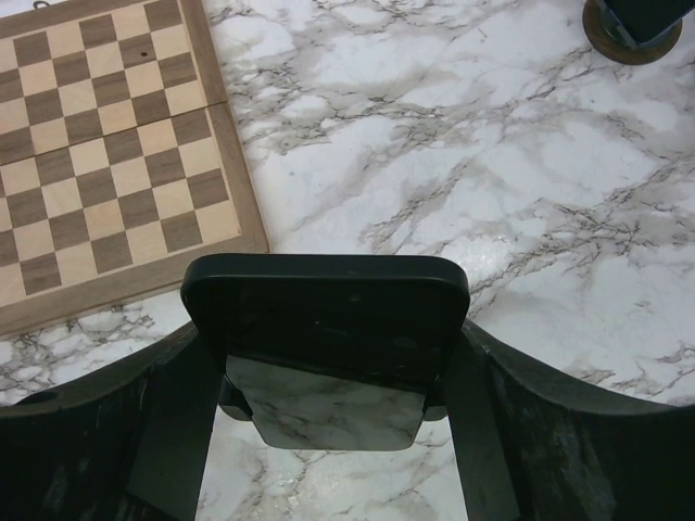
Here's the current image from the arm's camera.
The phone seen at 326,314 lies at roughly 11.4 cm from the camera.
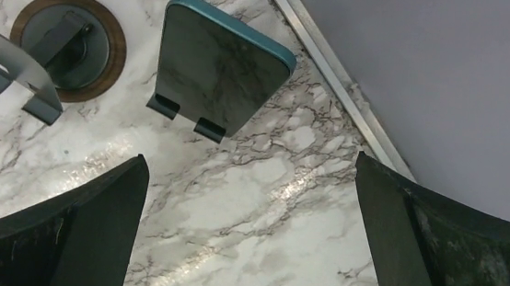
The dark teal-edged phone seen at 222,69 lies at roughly 20.5 cm from the camera.
